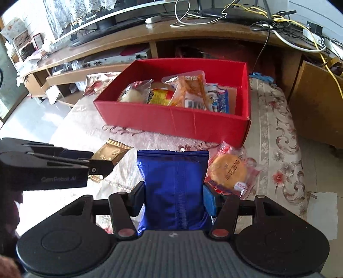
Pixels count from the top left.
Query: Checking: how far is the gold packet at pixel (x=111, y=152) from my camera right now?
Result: Roughly 8.4in from the viewpoint.
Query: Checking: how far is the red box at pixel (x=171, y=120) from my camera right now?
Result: Roughly 9.9in from the viewpoint.
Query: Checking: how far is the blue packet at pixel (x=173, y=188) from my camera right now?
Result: Roughly 5.1in from the viewpoint.
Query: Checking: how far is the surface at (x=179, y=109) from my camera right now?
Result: Roughly 8.9in from the viewpoint.
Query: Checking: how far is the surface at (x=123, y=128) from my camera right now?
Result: Roughly 12.6in from the viewpoint.
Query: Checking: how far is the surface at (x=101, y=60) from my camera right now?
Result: Roughly 18.8in from the viewpoint.
